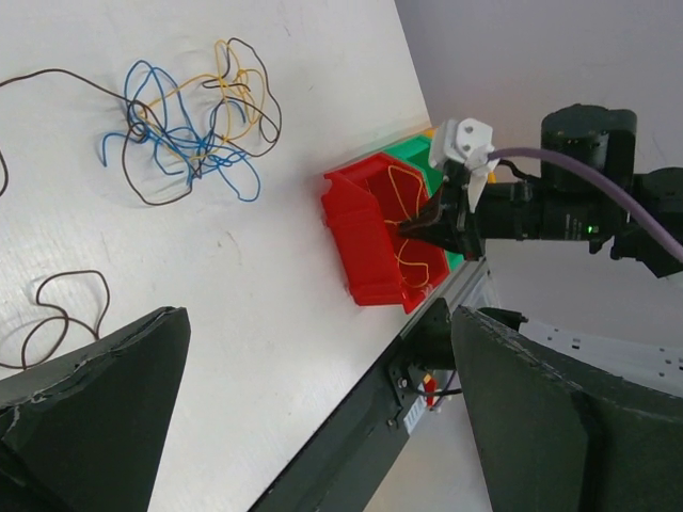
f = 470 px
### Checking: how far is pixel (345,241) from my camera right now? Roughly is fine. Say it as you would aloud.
Fifty-five centimetres.

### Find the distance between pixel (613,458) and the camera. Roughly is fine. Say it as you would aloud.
Seven centimetres.

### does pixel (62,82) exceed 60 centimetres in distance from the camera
No.

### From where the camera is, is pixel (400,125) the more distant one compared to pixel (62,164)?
Yes.

